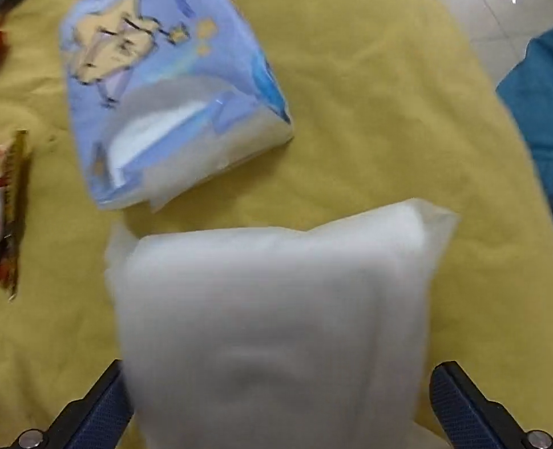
The estimated distance from the spot at pixel (373, 179) to the white pillow pack at (281, 356) is 6.6 cm.
The range from the camera to the blue tissue pack at (166, 71) is 11.6 cm.
Between the spot at pixel (207, 218) and the white pillow pack at (281, 356), the one lying at greater depth is the spot at pixel (207, 218).
In the comparison between the spot at pixel (68, 22) and the spot at pixel (321, 349), the closer to the camera is the spot at pixel (321, 349).
The distance between the camera and the spot at pixel (373, 179) comes out to 11.7 cm.
Of the spot at pixel (504, 220) and the spot at pixel (0, 165), the one with the larger depth is the spot at pixel (0, 165).
